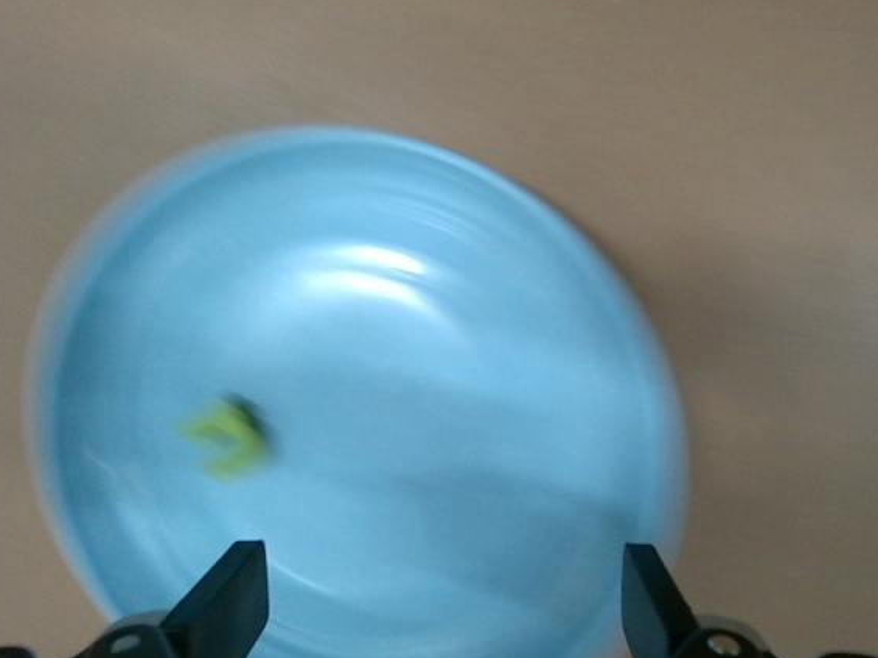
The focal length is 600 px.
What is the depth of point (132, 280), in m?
0.19
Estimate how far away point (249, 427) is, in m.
0.20
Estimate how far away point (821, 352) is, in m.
0.19
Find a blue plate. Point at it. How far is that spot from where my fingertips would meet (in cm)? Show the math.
Where the fingertips would meet: at (444, 576), depth: about 16.4 cm
Blue plate: at (446, 621), depth: about 21.0 cm
Forward = object depth - fingertip depth = 21.0 - 16.4 = 4.6 cm
Right of the fingertips: about -0.2 cm
Down from the fingertips: about 3.3 cm
Straight-line distance = sqrt(forward^2 + right^2 + down^2) = sqrt(4.6^2 + (-0.2)^2 + 3.3^2) = 5.7 cm
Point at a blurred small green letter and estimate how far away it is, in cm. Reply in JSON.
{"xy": [227, 434], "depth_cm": 20.2}
